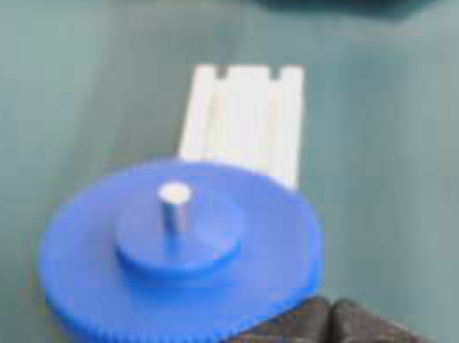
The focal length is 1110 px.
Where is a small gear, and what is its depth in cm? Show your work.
Position in the image: (164, 260)
Edges: (57, 317), (292, 192)
Size in the image = √((292 − 57)² + (317 − 192)²) = 266 px
Real size ≈ 12.2 cm
Depth = focal length × real size ÷ size in the image = 1110 × 12.2 ÷ 266 = 50.9 cm
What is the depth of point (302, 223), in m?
0.51
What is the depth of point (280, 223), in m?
0.51
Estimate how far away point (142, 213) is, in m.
0.49
